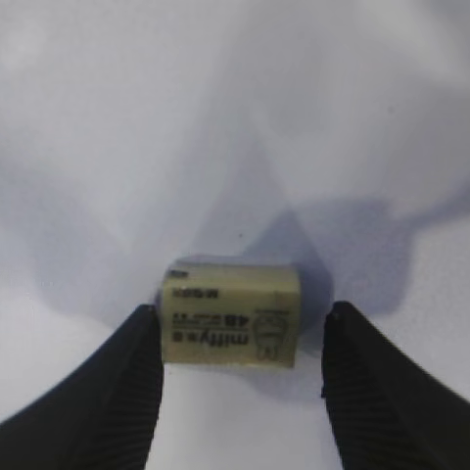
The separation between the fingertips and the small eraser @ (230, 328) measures 0.4 inches.
